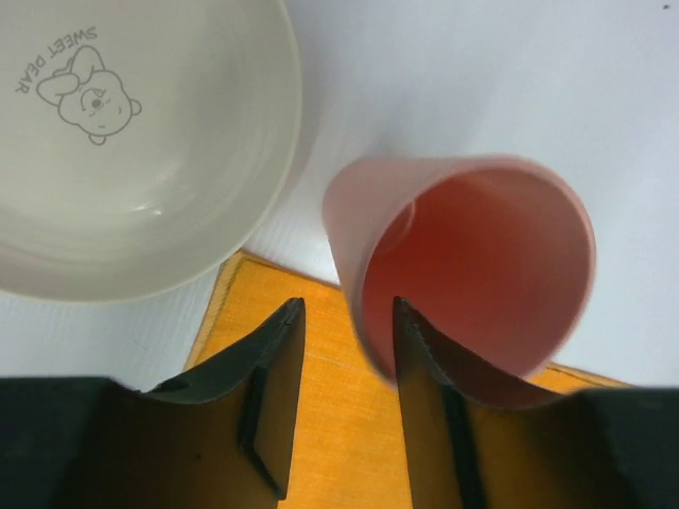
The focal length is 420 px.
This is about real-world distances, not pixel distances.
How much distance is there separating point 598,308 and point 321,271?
0.229 m

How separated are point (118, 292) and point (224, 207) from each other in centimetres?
6.9

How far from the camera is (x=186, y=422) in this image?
46 mm

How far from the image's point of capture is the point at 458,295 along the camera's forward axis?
7.83 inches

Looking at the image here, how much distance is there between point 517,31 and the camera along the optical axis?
0.810 feet

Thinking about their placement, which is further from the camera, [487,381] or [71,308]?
[71,308]

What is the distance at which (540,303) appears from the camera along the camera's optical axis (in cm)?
16.5

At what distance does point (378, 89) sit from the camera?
9.24 inches

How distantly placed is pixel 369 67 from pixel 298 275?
12.6 cm

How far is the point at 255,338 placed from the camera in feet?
0.340

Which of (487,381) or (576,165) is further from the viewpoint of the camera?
(576,165)

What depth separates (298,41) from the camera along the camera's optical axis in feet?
0.712

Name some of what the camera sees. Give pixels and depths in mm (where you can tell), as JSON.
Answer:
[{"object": "cup", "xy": [477, 265]}, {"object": "bowl", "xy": [127, 159], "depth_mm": 211}]

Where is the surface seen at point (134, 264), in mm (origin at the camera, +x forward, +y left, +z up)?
(221, 113, -5)

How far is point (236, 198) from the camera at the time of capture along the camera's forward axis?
0.226m

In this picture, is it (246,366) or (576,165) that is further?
(576,165)

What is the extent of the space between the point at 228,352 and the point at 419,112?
197mm

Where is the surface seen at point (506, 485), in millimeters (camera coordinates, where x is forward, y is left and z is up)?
(49, -19, -27)
